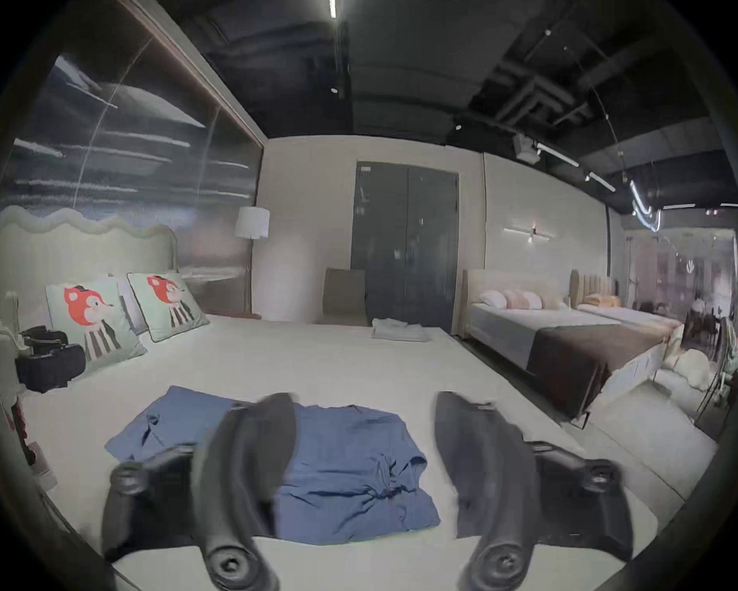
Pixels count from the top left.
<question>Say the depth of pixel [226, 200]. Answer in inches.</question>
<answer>80.2 in.</answer>
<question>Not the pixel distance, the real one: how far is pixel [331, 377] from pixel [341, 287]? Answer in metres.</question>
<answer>1.396 m.</answer>
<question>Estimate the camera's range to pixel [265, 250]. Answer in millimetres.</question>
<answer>2750 mm.</answer>
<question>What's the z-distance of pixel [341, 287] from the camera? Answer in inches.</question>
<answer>80.4 in.</answer>
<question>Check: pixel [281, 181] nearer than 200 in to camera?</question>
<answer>Yes.</answer>
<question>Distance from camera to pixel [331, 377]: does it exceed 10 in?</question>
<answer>Yes.</answer>
